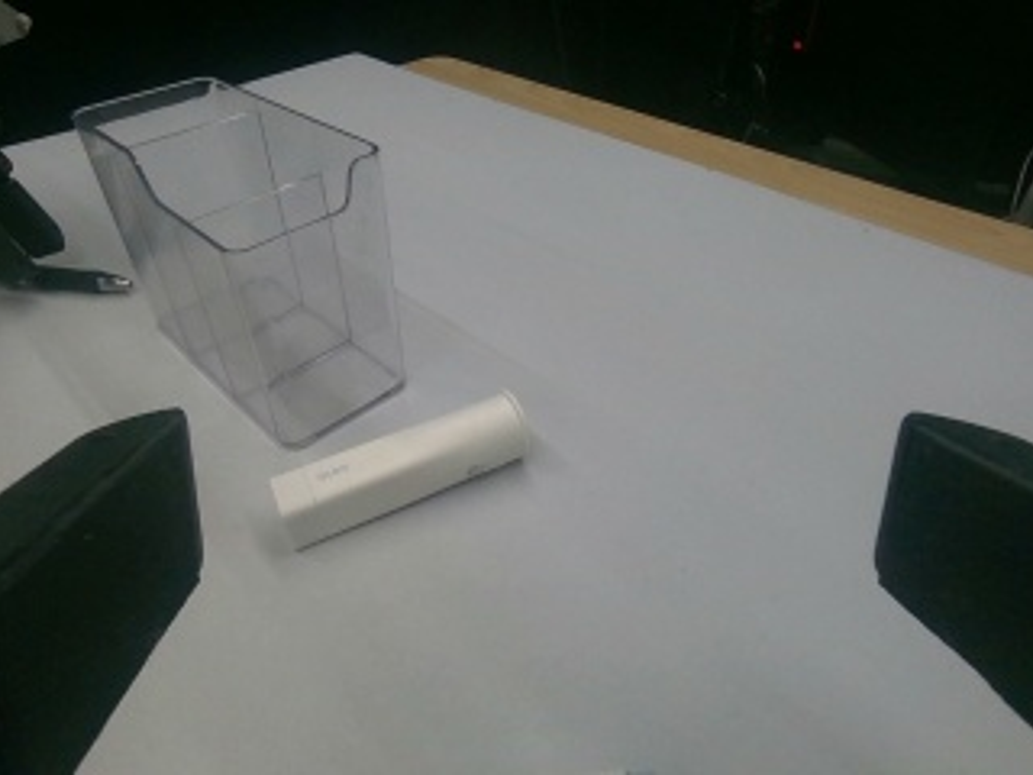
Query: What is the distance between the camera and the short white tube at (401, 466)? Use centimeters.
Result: 23.5 cm
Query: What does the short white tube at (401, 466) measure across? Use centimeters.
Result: 2.4 cm
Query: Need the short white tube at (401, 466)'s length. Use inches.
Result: 3.6 in
